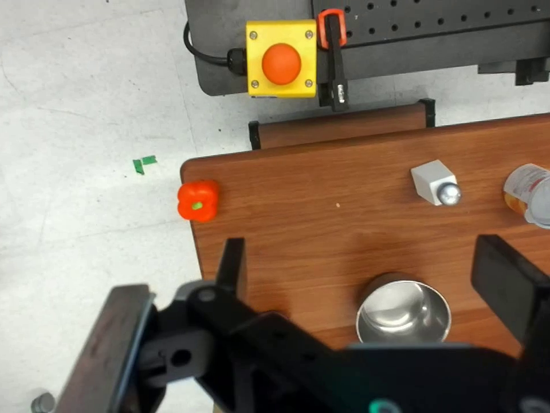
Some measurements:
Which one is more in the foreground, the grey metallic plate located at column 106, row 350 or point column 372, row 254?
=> The grey metallic plate located at column 106, row 350
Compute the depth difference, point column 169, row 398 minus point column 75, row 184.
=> 10 inches
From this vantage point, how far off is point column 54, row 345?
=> 59 inches
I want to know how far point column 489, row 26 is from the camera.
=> 18 inches
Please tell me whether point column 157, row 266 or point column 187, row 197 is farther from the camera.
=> Point column 157, row 266
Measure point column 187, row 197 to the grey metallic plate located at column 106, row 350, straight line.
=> 15 inches
